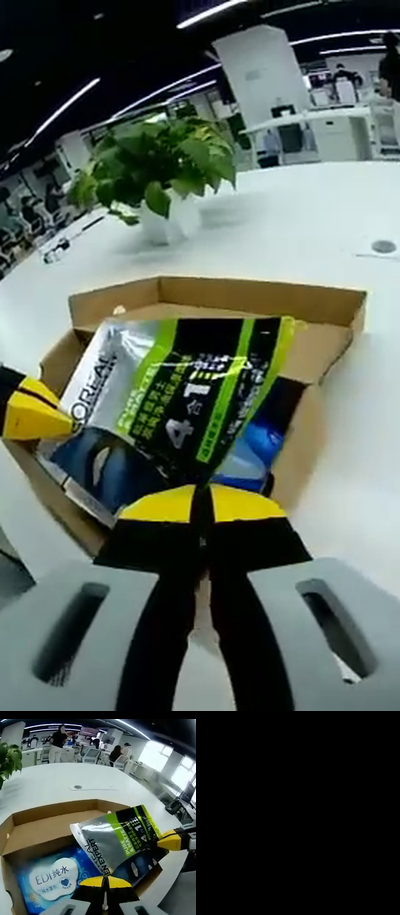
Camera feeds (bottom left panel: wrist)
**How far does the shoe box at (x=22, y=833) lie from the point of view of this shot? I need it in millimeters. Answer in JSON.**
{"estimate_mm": 174}

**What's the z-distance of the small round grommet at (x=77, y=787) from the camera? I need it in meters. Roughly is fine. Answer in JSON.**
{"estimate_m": 0.49}

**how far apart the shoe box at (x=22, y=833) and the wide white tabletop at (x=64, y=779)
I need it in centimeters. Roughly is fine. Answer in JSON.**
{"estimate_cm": 45}

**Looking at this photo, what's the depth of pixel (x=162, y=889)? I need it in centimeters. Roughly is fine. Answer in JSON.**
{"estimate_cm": 20}

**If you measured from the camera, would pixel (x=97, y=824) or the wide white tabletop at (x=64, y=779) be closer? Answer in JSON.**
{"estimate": "pixel (x=97, y=824)"}

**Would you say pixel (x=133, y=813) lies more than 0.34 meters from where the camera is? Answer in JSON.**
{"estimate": false}

